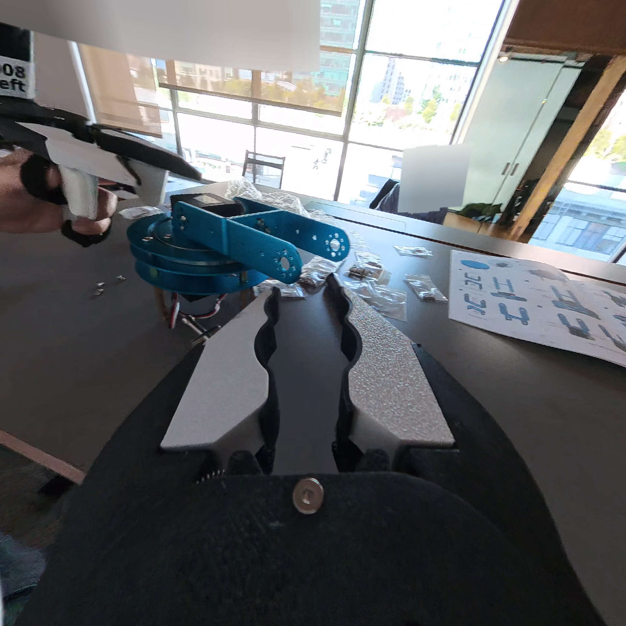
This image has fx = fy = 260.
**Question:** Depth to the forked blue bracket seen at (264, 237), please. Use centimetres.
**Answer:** ~15.2 centimetres

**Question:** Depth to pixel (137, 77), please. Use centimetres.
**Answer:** ~338.4 centimetres

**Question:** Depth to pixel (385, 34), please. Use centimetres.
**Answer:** ~262.4 centimetres

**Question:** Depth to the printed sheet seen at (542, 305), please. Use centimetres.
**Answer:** ~35.8 centimetres

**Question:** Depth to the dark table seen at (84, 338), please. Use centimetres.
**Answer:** ~20.9 centimetres

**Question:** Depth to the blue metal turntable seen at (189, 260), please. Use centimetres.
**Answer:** ~18.7 centimetres

